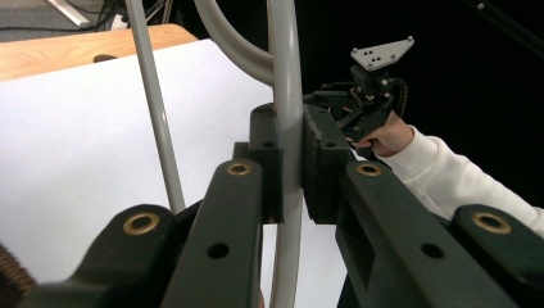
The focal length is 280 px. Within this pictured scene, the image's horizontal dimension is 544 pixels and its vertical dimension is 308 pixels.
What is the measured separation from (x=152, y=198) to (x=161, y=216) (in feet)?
0.968

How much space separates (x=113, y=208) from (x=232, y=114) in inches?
10.70

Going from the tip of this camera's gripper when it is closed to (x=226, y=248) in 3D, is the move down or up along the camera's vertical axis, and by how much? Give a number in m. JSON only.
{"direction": "down", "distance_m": 0.023}

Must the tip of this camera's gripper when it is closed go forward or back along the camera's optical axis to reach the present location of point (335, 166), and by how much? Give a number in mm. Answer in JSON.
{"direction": "back", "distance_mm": 22}

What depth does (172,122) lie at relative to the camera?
432 mm

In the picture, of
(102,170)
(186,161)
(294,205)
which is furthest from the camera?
(186,161)

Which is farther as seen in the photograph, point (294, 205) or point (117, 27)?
point (117, 27)

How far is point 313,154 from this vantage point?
89mm

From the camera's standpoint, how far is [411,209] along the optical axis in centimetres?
6.3

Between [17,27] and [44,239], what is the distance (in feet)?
5.410

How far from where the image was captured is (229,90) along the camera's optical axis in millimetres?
568

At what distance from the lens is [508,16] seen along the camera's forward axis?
2.989 ft

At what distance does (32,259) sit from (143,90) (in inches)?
11.24

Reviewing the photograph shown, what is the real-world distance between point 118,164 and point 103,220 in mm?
77

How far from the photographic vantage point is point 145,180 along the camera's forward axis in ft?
1.129

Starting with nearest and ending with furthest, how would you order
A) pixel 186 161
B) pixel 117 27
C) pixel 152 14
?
1. pixel 186 161
2. pixel 152 14
3. pixel 117 27

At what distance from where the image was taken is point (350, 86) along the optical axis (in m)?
0.429

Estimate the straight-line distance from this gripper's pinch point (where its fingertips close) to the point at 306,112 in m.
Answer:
0.015

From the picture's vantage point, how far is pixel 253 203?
66mm

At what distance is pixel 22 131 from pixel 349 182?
38.8cm

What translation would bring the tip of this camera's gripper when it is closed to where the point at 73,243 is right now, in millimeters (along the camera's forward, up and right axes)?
(156, -90, -194)

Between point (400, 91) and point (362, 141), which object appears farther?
point (362, 141)

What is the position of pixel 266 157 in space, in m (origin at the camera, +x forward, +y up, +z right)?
(0.086, -0.001, -0.002)

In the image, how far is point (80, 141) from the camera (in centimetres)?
33.8

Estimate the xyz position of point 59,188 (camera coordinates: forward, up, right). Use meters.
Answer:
(0.292, -0.036, -0.225)

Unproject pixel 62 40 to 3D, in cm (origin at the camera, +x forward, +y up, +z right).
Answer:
(47.0, 19.4, -35.8)

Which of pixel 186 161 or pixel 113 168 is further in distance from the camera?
pixel 186 161
